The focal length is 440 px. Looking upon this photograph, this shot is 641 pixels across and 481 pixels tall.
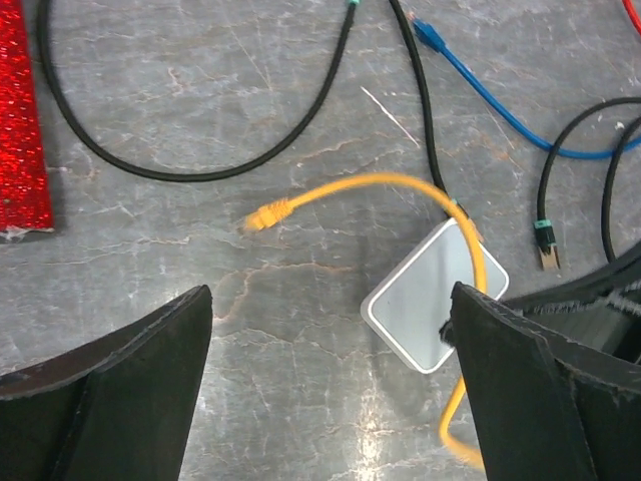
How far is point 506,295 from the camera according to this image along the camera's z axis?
35.1cm

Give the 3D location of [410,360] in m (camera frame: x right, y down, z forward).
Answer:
(0.064, 0.085, 0.306)

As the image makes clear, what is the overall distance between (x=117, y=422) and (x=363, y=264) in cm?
26.1

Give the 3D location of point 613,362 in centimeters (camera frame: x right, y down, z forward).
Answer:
(5.7, 2.4, 8.1)

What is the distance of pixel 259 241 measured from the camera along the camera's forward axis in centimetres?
32.4

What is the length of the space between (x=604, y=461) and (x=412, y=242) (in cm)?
28.4

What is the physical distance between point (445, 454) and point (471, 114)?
27.8 cm

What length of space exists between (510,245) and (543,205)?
4.5 cm

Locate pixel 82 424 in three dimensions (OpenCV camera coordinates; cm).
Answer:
(-4.0, 3.1, 7.3)

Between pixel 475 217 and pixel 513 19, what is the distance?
0.198 meters

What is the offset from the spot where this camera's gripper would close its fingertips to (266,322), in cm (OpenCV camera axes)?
(-4.3, 4.0, 16.6)

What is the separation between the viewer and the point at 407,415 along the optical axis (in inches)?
12.69

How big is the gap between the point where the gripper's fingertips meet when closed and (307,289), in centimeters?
17.7

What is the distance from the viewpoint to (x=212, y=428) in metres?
0.298

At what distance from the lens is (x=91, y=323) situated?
11.66 inches

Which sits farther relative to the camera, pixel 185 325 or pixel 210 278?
pixel 210 278

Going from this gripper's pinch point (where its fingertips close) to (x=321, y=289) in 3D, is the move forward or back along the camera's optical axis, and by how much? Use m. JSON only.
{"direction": "forward", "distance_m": 0.177}

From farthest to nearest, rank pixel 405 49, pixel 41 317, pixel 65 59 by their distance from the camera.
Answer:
pixel 405 49 → pixel 65 59 → pixel 41 317

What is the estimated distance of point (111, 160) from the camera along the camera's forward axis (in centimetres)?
31.2

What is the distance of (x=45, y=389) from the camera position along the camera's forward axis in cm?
6.7

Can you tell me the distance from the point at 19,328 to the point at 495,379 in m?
0.302

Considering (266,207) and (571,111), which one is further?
(571,111)

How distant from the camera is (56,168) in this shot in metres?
0.308

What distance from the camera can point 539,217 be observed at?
0.361m

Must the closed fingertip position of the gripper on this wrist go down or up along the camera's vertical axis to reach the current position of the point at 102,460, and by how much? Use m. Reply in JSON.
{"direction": "down", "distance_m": 0.021}

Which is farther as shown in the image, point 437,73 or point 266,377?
point 437,73

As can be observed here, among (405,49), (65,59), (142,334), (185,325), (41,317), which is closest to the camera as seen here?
(142,334)
